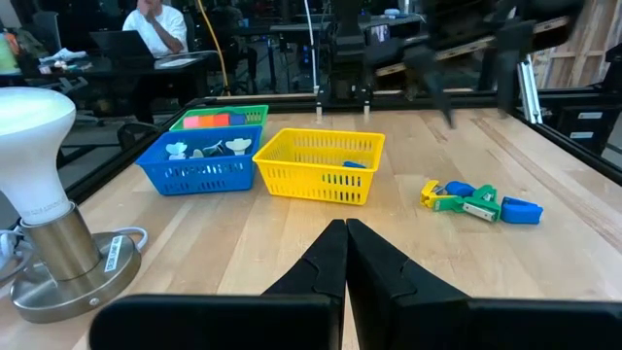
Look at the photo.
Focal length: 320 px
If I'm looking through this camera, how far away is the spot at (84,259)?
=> I'd estimate 27.3 centimeters.
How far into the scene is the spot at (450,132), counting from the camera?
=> Roughly 57.3 centimeters from the viewpoint.
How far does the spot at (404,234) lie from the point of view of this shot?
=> Depth: 33.1 centimeters.
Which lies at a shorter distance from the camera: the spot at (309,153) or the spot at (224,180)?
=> The spot at (224,180) is nearer the lens.
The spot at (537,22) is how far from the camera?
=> The camera is 27.5 centimeters from the spot at (537,22).
